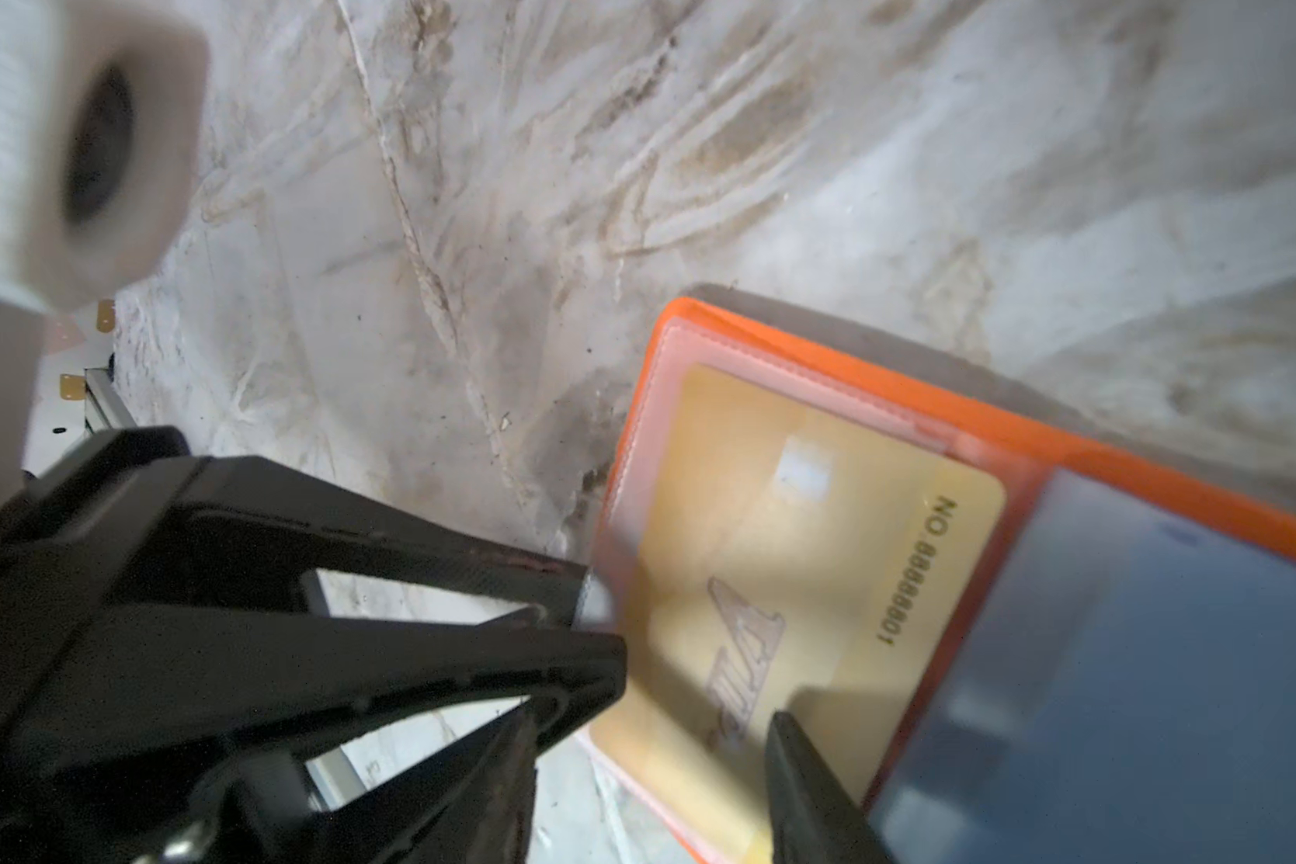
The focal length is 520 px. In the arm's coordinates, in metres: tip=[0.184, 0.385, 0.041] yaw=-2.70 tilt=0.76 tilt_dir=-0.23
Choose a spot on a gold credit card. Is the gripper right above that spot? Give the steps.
Gold credit card: at (787, 564)
Where the gripper would land: (690, 709)
Gap right in the image: about 0.021 m
Gap up in the image: about 0.031 m
Image right, in the arm's axes = (cos(yaw), sin(yaw)) = (cos(-2.70), sin(-2.70)) = (-0.904, -0.427)
Image up, in the arm's axes = (-sin(yaw), cos(yaw)) = (0.427, -0.904)
Move = gap right * image right + gap up * image up = 0.021 * (-0.904, -0.427) + 0.031 * (0.427, -0.904) = (-0.006, -0.037) m
Target = tip + move = (0.184, 0.385) + (-0.006, -0.037) = (0.178, 0.348) m
Length of the move = sqrt((-0.006)^2 + (-0.037)^2) = 0.037 m
Lined up (within 0.02 m)? 0.037 >= 0.02, so no
